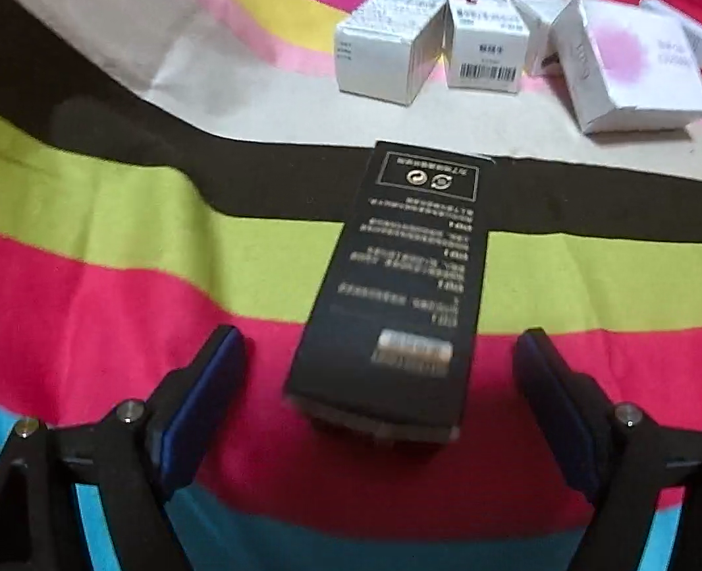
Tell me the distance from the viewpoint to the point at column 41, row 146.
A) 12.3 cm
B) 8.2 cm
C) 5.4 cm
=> A
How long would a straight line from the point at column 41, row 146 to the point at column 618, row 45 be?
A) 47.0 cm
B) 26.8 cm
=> B
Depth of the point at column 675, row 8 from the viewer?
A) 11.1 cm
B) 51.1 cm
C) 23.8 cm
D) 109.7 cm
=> C
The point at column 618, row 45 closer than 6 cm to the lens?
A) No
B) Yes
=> A
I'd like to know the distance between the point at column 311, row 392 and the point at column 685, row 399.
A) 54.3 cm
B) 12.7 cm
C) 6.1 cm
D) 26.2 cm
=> B
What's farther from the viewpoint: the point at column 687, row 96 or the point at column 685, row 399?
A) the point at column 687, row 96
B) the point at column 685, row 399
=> A
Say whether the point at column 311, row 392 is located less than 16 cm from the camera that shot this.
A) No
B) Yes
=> B
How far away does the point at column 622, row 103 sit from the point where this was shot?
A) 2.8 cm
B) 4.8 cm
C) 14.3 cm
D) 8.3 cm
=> C
